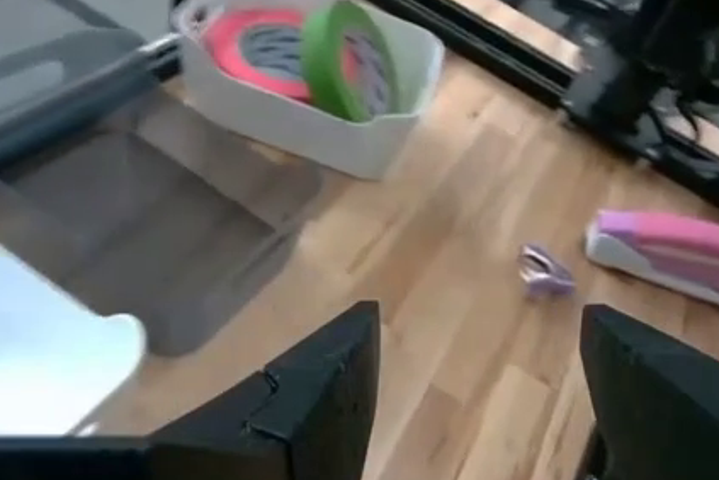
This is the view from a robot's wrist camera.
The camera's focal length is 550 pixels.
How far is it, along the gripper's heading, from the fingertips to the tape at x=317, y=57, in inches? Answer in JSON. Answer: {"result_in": 13.5}
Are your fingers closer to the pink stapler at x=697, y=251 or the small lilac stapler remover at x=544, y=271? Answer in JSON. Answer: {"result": "small lilac stapler remover"}
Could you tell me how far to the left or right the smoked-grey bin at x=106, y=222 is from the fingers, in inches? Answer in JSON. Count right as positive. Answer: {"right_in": -9.2}
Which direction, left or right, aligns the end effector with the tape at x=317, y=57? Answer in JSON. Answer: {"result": "left"}
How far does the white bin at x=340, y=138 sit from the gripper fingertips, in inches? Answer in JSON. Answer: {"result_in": 14.2}
